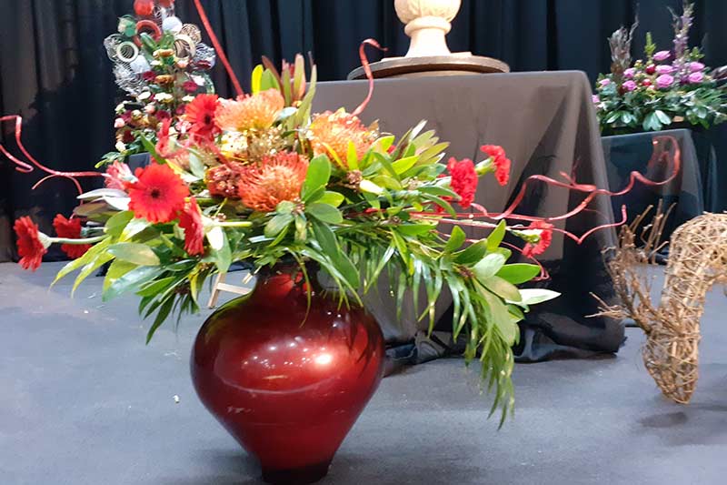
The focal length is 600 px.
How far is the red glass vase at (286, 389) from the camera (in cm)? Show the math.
Opposite edges: (205, 319), (328, 469)
Real size ≈ 18.8 cm
Size in pixels = sqrt((328 - 205)^2 + (469 - 319)^2) = 194 px
Depth = focal length * real size / size in pixels = 600 * 18.8 / 194 = 58.1 cm
